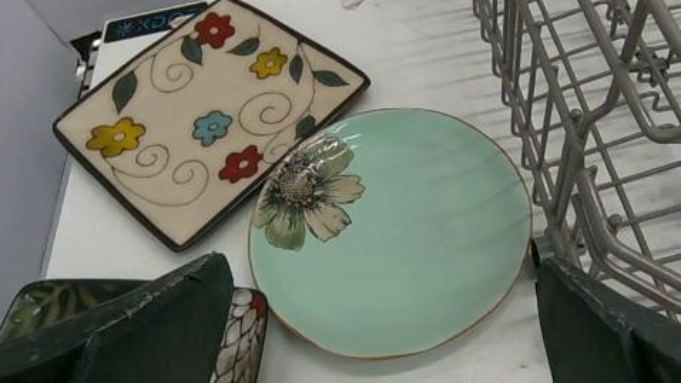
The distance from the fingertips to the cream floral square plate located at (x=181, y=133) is 38.6 centimeters.
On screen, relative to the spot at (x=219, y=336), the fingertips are higher.
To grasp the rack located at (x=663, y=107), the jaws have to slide right.
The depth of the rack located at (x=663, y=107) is 42.0 centimeters.
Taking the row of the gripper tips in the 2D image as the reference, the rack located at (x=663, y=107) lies above it.
